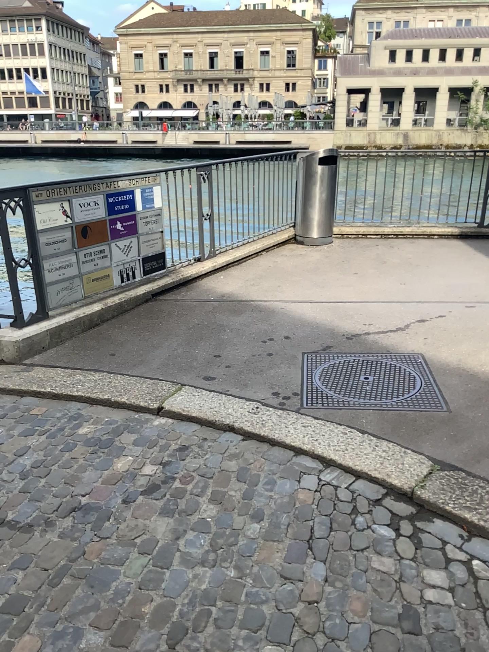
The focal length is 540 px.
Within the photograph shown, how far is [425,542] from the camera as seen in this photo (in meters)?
2.14

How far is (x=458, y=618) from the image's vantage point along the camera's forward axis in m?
1.79

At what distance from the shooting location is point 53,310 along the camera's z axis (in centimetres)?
427

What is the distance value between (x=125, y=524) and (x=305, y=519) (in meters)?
0.76

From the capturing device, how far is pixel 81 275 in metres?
4.53

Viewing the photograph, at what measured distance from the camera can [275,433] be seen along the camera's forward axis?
2.92 m

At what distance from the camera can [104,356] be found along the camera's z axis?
3.89 meters

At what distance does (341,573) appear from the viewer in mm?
1980

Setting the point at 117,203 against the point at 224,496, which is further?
the point at 117,203

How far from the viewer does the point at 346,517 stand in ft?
7.48

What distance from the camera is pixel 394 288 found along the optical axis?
4.84 meters

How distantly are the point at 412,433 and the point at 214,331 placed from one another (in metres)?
1.88

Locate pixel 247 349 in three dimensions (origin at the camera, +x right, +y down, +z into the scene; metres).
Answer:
(0.03, 0.22, 3.94)

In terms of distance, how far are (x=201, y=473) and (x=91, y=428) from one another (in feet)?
2.70

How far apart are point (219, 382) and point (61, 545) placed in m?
1.54

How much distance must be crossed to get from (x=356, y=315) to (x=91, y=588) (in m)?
3.05

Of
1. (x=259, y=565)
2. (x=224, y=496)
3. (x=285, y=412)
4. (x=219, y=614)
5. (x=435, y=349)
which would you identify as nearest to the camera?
(x=219, y=614)

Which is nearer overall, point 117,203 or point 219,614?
point 219,614

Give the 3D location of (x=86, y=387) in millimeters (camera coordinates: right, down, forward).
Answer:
(-1019, 443, 3510)

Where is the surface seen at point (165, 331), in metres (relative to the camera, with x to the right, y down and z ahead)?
(-0.62, 0.10, 4.28)

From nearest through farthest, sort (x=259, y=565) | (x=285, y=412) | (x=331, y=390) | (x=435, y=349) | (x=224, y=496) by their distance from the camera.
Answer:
(x=259, y=565) → (x=224, y=496) → (x=285, y=412) → (x=331, y=390) → (x=435, y=349)

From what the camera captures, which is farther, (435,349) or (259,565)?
(435,349)

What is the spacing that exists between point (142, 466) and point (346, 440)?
1.04 m
